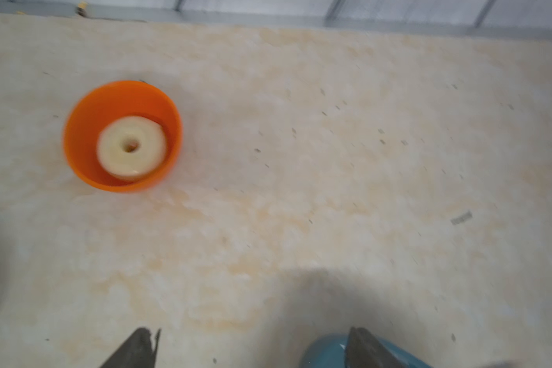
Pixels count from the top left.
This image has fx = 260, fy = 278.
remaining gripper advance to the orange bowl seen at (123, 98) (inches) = 8
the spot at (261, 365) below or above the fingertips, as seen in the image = below
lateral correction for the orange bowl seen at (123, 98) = left
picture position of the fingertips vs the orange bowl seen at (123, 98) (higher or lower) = lower
